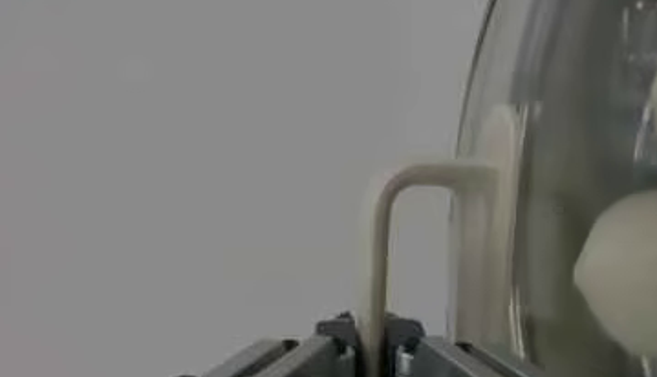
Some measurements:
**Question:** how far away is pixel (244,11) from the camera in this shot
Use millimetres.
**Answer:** 522 mm

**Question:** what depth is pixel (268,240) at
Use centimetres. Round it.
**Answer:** 52 cm

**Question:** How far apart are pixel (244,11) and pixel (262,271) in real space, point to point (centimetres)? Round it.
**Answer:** 23 cm

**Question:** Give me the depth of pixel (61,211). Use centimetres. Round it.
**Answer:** 52 cm

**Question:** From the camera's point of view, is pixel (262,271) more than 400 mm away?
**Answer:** yes

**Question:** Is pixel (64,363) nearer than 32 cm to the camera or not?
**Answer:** no

